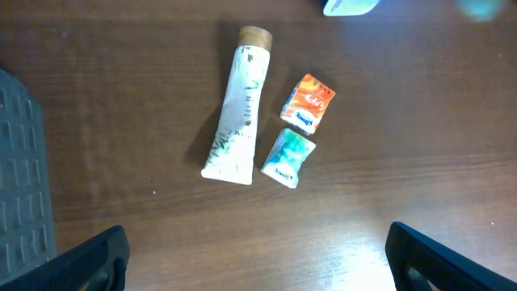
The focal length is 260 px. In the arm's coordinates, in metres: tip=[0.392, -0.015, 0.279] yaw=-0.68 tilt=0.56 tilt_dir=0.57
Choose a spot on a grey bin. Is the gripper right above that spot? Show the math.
Grey bin: at (27, 239)
Spot straight below the gripper: (218, 184)
Gap right in the image ≈ -0.194 m
Gap up in the image ≈ -0.051 m
Image right, in the arm's axes = (cos(yaw), sin(yaw)) = (cos(-0.68), sin(-0.68)) = (0.778, -0.629)
Image up, in the arm's axes = (-sin(yaw), cos(yaw)) = (0.629, 0.778)
Move = gap right * image right + gap up * image up = -0.194 * (0.778, -0.629) + (-0.051) * (0.629, 0.778) = (-0.183, 0.082) m
Goal = tip + move = (0.392, -0.015) + (-0.183, 0.082) = (0.209, 0.067) m
Distance to move = sqrt((-0.183)^2 + 0.082^2) = 0.201 m
Lined up (within 0.02 m)? 0.201 >= 0.02, so no
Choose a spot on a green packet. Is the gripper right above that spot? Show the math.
Green packet: at (293, 148)
Spot straight below the gripper: (218, 184)
Gap right in the image ≈ 0.100 m
Gap up in the image ≈ 0.051 m
Image right, in the arm's axes = (cos(yaw), sin(yaw)) = (cos(-0.68), sin(-0.68)) = (0.778, -0.629)
Image up, in the arm's axes = (-sin(yaw), cos(yaw)) = (0.629, 0.778)
Move = gap right * image right + gap up * image up = 0.100 * (0.778, -0.629) + 0.051 * (0.629, 0.778) = (0.110, -0.023) m
Goal = tip + move = (0.392, -0.015) + (0.110, -0.023) = (0.502, -0.038) m
Distance to move = sqrt(0.110^2 + (-0.023)^2) = 0.112 m
Lined up (within 0.02 m)? 0.112 >= 0.02, so no
